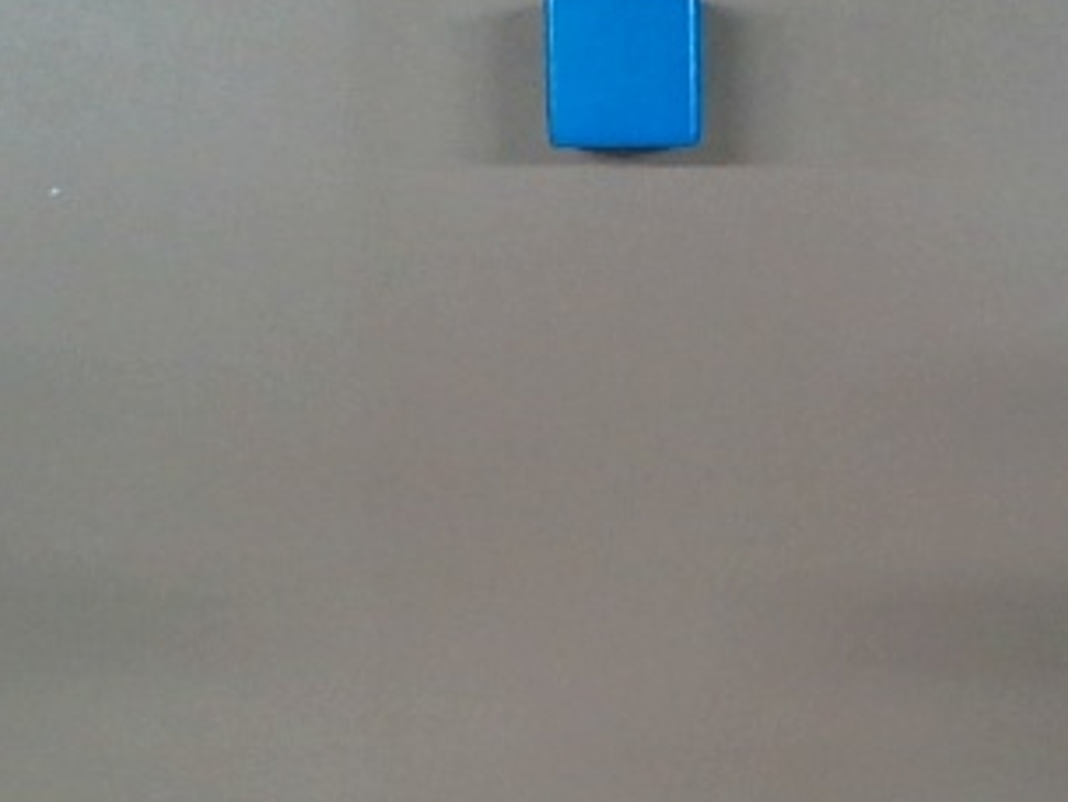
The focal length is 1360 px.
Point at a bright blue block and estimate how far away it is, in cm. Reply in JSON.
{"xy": [618, 43], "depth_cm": 42.7}
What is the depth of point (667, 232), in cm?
49.2
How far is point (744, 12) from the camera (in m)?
0.472
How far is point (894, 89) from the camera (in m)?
0.479
